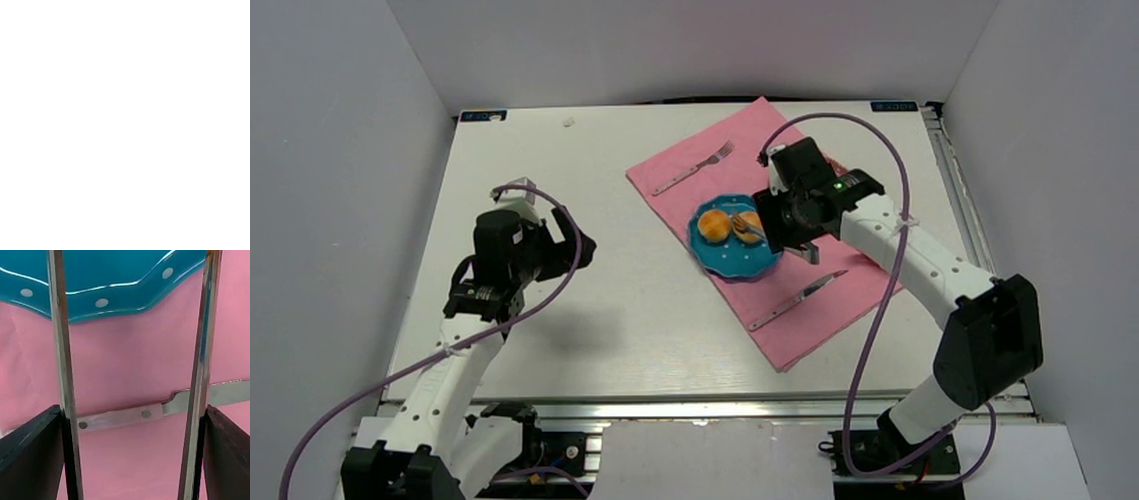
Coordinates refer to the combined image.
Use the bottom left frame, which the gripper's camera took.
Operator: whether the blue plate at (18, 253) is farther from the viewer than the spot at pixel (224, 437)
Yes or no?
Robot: yes
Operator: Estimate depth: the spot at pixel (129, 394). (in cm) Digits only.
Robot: 28.8
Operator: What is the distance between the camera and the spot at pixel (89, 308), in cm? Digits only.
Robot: 24.8
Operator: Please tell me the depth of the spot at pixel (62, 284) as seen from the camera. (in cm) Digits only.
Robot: 25.1
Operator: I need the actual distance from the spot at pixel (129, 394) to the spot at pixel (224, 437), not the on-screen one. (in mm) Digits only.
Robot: 180
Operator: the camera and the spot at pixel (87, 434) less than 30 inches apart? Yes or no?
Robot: yes
